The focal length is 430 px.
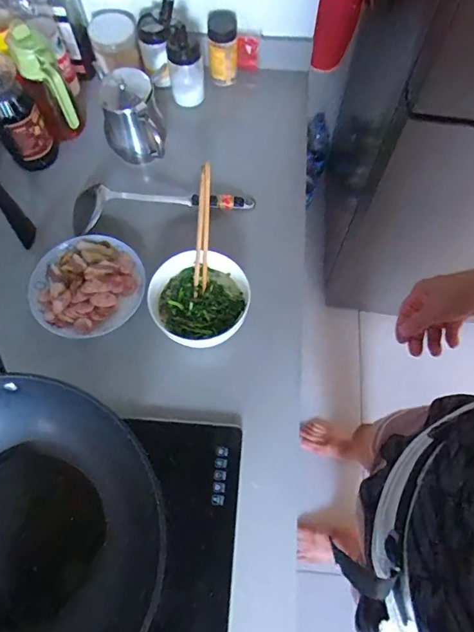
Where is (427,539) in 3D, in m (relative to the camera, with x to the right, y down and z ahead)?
(0.140, 0.164, 0.312)

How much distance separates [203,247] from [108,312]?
179mm

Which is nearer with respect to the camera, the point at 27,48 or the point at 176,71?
the point at 27,48

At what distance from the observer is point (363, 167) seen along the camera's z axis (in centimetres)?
134.2

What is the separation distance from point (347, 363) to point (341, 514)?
473mm

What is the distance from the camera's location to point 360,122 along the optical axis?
3.976 feet

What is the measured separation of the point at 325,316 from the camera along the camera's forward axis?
1428 mm

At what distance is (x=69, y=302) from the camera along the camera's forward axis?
2.186 feet

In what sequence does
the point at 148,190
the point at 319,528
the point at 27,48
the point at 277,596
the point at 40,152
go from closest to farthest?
the point at 27,48, the point at 40,152, the point at 148,190, the point at 277,596, the point at 319,528

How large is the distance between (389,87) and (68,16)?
68.5 cm

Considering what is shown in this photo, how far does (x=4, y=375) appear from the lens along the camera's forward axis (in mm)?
474

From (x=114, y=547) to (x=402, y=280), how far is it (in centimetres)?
113.2

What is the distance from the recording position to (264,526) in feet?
3.87

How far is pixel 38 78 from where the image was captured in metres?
0.71

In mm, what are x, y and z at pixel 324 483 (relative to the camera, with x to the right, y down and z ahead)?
(255, 489, 1247)

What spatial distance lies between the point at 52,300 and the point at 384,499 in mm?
534

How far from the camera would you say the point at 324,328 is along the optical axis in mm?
1432

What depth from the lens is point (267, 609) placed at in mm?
1040

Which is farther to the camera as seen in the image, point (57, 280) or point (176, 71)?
point (176, 71)

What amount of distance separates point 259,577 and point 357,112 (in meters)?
1.25

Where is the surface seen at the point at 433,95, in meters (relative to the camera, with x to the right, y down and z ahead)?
(0.313, -0.351, 0.704)

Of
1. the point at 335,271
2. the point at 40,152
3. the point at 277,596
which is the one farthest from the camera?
the point at 335,271

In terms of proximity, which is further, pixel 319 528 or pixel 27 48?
pixel 319 528
